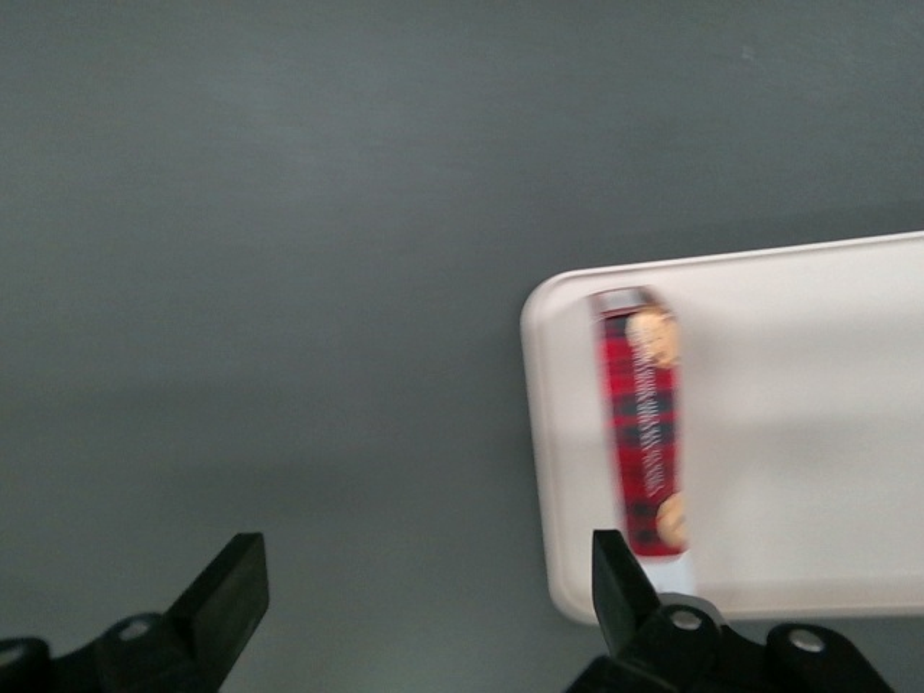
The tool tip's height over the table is 221 mm.
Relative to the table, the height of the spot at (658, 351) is 62 mm.
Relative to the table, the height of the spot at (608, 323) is 57 mm.
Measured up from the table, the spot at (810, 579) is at 0 mm.
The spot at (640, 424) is 63 mm above the table.
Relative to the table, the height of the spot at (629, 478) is 59 mm.
